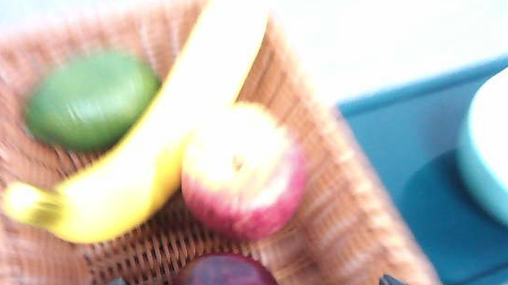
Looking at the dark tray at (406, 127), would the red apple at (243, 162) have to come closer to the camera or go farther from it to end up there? farther
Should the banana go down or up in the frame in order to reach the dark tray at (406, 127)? up
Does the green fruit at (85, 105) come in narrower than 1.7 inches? no
